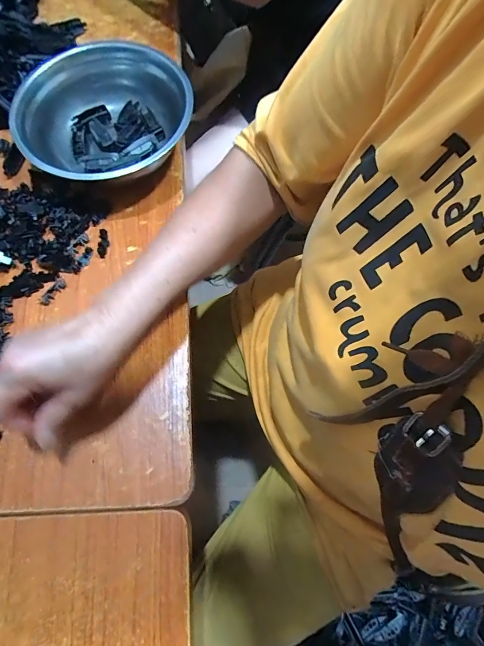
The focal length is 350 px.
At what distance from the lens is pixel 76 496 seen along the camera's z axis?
0.306 m

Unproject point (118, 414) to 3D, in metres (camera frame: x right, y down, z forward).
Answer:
(-0.124, 0.092, 0.337)

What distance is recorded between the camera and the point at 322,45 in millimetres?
266

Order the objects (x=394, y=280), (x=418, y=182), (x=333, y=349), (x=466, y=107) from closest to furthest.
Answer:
(x=466, y=107) → (x=418, y=182) → (x=394, y=280) → (x=333, y=349)

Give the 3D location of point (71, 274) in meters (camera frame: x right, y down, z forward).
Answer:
(-0.195, -0.054, 0.391)

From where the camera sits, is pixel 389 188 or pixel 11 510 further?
pixel 11 510

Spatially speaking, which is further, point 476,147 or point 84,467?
point 84,467

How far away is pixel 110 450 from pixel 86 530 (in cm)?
7.2

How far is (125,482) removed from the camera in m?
0.313

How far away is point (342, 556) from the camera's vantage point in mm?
380

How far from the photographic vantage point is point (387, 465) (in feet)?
0.778

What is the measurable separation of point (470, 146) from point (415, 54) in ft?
0.179

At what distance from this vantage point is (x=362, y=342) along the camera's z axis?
25.5 centimetres

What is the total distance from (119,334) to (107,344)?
1.2 centimetres

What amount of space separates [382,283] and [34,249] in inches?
14.41

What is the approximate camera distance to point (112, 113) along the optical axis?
0.471 metres

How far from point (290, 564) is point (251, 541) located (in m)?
0.050

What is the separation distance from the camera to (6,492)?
0.996ft

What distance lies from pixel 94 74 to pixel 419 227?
45.5cm

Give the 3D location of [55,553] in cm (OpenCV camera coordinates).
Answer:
(-16.8, 20.7, 28.8)

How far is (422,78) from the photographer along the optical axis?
197 mm

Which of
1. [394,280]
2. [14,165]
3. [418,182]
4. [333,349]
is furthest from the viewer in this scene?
[14,165]

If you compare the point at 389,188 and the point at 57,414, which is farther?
the point at 57,414
